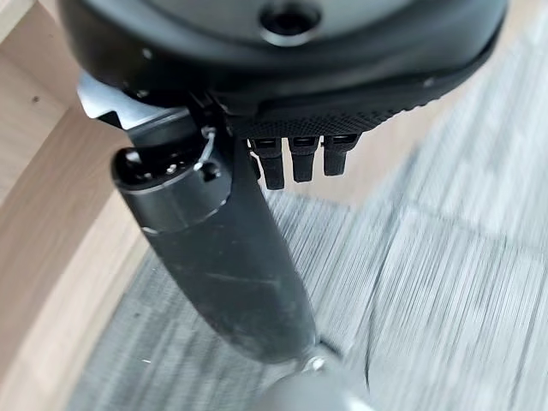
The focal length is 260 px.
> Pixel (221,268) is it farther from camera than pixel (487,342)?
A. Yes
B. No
B
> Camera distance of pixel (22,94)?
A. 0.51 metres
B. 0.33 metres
A
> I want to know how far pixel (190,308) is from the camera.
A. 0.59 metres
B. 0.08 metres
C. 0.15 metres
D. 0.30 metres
A
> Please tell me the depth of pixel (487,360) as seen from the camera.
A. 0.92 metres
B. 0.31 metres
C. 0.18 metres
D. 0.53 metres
D
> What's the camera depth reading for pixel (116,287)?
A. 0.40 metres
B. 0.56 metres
B
